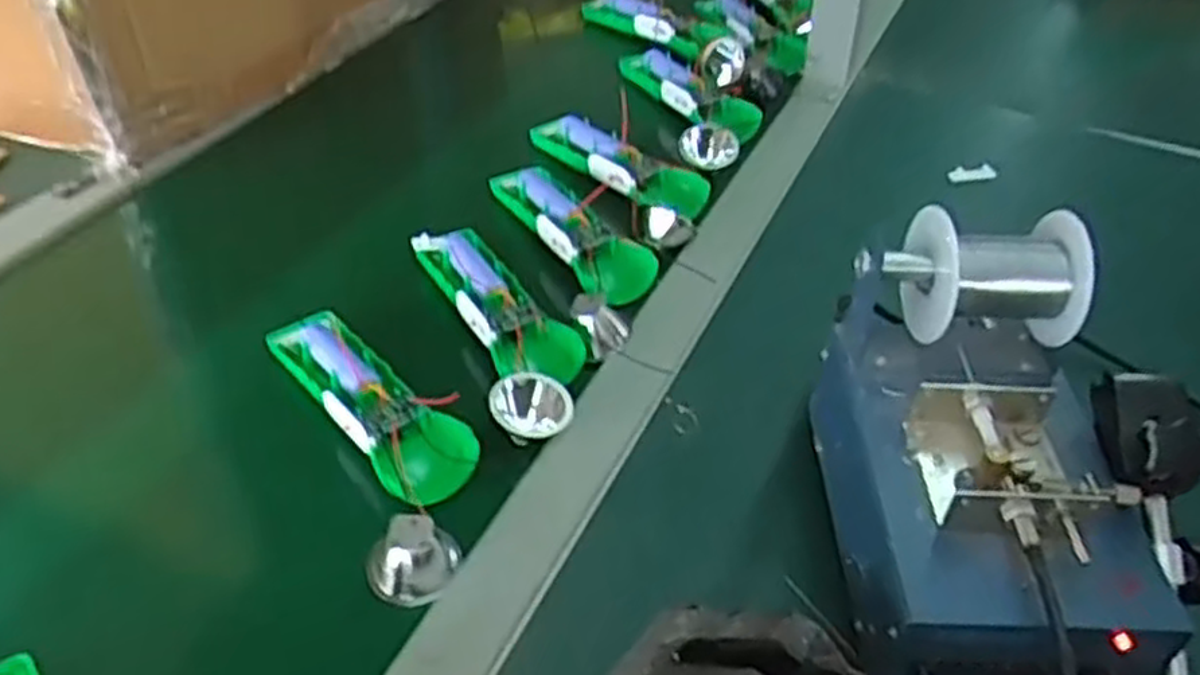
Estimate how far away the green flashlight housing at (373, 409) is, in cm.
52.7
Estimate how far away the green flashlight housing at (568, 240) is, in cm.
63.2
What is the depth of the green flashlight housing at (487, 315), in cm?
58.3
